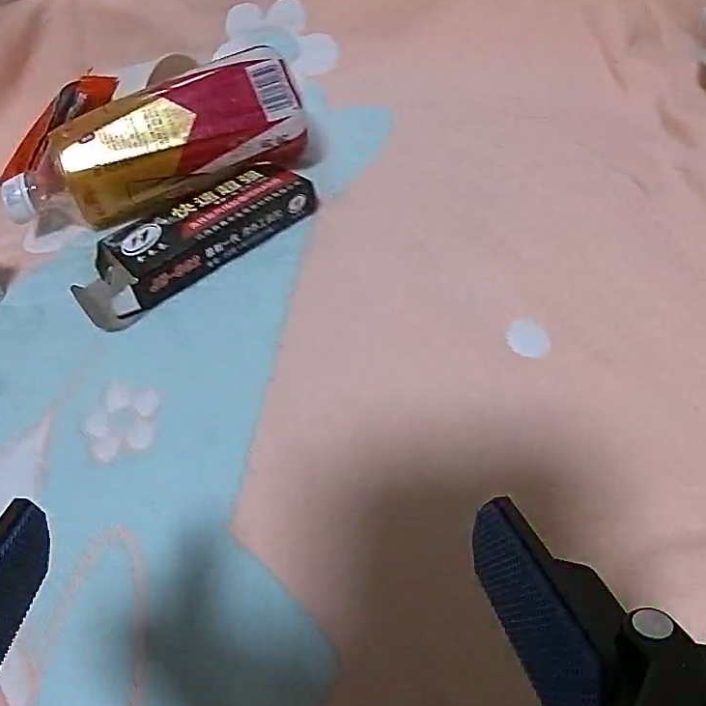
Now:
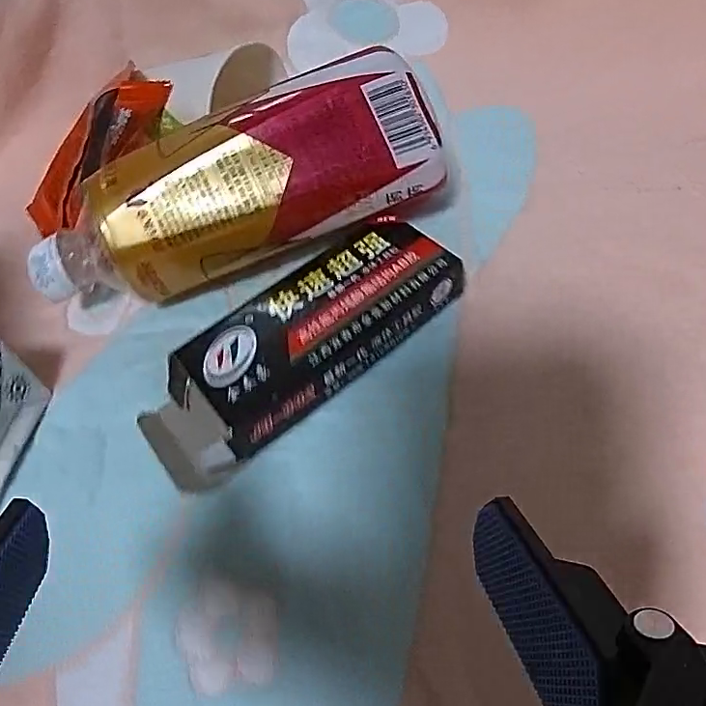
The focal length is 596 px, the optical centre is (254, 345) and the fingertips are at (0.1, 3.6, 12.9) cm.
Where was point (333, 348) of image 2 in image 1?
[213, 231]
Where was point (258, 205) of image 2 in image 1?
[170, 143]
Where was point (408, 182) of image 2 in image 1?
[276, 132]
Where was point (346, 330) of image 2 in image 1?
[223, 221]
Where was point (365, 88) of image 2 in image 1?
[249, 69]
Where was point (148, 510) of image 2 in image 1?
[70, 348]
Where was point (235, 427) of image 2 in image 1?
[139, 279]
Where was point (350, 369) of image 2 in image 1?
[226, 248]
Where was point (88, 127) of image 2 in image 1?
[53, 112]
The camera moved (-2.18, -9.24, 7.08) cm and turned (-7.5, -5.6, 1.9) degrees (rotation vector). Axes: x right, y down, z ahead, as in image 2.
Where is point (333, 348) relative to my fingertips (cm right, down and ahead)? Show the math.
Match in image 1: (213, 231)
Lens distortion: small
Without the rotation = (213, 231) rotated by (7.5, 5.6, -1.9) degrees = (266, 148)
Shift in y = 148 − 348 = -200 px
Pixels from centre = 148 − 345 = -197 px
Depth = (focal length × move down − pixels from centre × move ahead) / shift = (596 × (-9.24) − (-197) × 7.08) / (-200) = (-5507.04 − (-1394.76)) / (-200) = -4112.28 / (-200) = 20.6 cm
Right of the camera = (x − centre x) × depth / focal length = (333 − 254) × 20.6 / 596 = 2.7 cm
Down from the camera = (y − centre y) × depth / focal length = (348 − 345) × 20.6 / 596 = 0.1 cm
Offset = (right, down, depth) − fingertips = (2.7, 0.1, 20.6) − (0.1, 3.6, 12.9) = (2.6, -3.5, 7.7) cm
Between the fingers? no
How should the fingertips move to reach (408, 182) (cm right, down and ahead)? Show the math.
Match in image 1: (276, 132)
Lens distortion: small
Without the rotation = (276, 132) rotated by (7.5, 5.6, -1.9) degrees = (329, 35)
Shift in y = 35 − 182 = -147 px
Pixels from centre = 35 − 345 = -310 px
Depth = (focal length × move down − pixels from centre × move ahead) / shift = (596 × (-9.24) − (-310) × 7.08) / (-147) = (-5507.04 − (-2194.8)) / (-147) = -3312.24 / (-147) = 22.5 cm
Right of the camera ≈ 6.1 cm
Down from the camera ≈ -6.5 cm
Offset = (right, down, depth) − fingertips = (6.1, -6.5, 22.5) − (0.1, 3.6, 12.9) = (6.0, -10.1, 9.6) cm
Between the fingers? no
